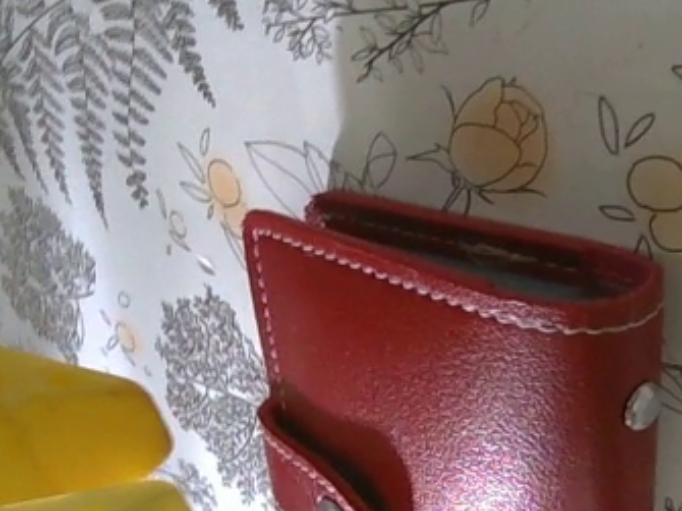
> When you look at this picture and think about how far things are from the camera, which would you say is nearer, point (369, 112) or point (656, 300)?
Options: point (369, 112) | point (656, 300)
point (656, 300)
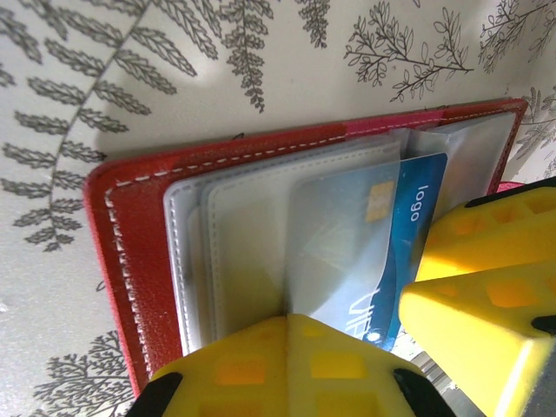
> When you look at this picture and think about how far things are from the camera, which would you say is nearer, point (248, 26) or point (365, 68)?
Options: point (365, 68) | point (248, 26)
point (248, 26)
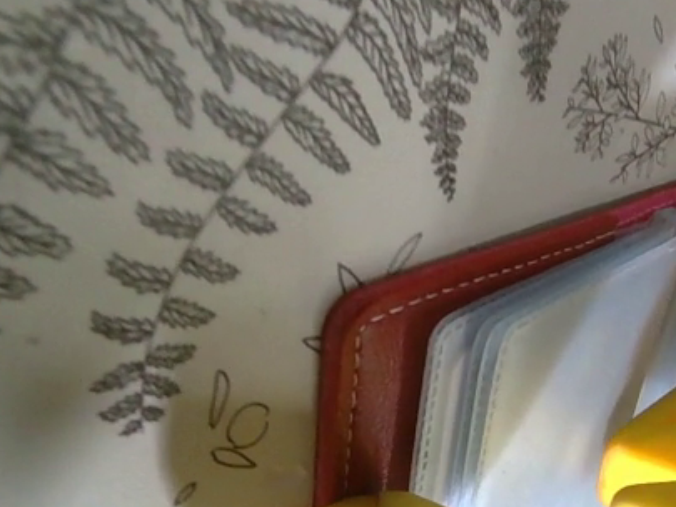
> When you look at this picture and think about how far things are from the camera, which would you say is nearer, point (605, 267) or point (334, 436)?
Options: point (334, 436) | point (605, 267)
point (334, 436)
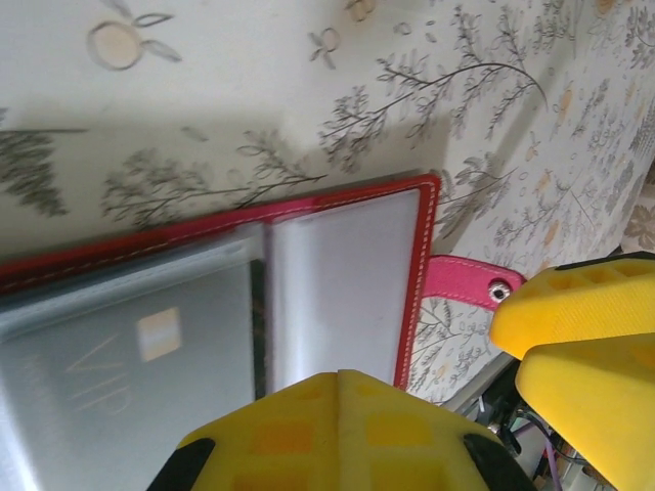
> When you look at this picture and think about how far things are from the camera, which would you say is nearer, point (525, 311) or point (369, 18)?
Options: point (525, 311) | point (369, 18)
point (369, 18)
